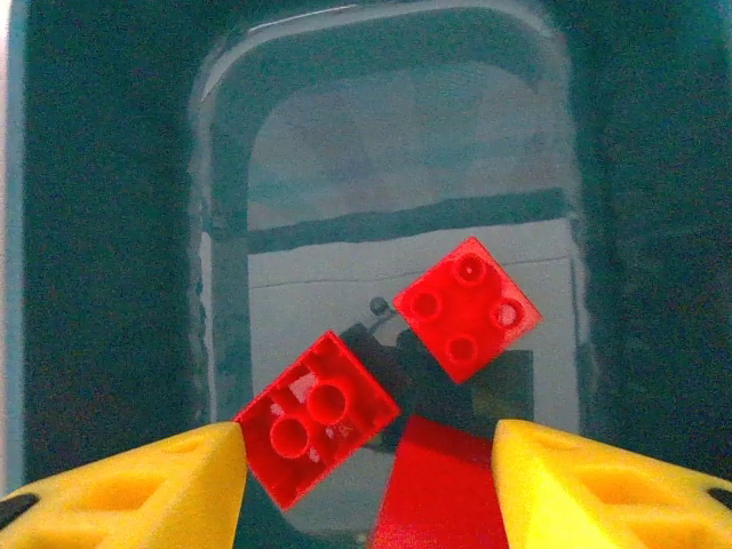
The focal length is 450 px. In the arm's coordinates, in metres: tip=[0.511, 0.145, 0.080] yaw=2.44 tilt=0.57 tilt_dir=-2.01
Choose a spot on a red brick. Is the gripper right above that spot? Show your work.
Red brick: at (439, 485)
Going straight down, the gripper lands at: (390, 407)
Offset right in the picture ~ 0.014 m
Offset up in the picture ~ -0.018 m
Picture right, in the arm's axes = (cos(yaw), sin(yaw)) = (cos(2.44), sin(2.44)) = (-0.764, 0.645)
Picture up, in the arm's axes = (-sin(yaw), cos(yaw)) = (-0.645, -0.764)
Move = offset right * picture right + offset up * picture up = 0.014 * (-0.764, 0.645) + (-0.018) * (-0.645, -0.764) = (0.001, 0.023) m
New position = tip + move = (0.511, 0.145) + (0.001, 0.023) = (0.512, 0.168) m
Length of the move = sqrt(0.001**2 + 0.023**2) = 0.023 m
Lined up (within 0.02 m)? 0.023 >= 0.02, so no
